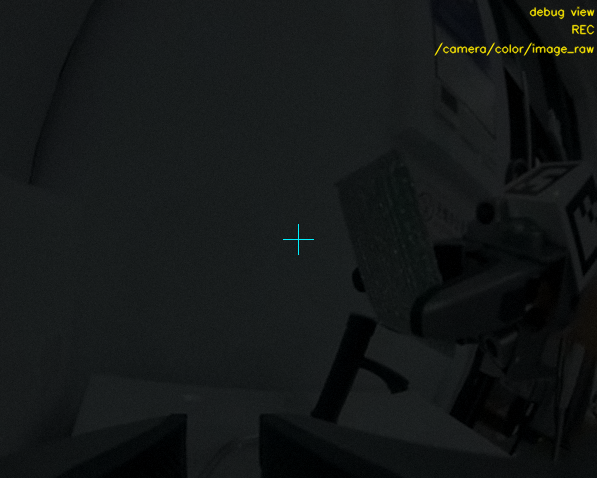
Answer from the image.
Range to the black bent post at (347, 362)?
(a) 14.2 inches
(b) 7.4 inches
a
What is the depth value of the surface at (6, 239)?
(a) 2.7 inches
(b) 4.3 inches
b
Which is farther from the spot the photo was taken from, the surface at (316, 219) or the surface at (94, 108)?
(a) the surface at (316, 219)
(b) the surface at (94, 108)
a
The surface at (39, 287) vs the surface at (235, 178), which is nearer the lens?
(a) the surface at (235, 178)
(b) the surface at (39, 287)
b
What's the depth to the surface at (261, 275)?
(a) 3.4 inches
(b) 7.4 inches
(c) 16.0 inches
c
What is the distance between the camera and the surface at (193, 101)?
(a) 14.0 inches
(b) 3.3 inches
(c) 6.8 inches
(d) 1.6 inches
a
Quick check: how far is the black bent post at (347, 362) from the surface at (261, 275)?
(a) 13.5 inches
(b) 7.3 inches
b
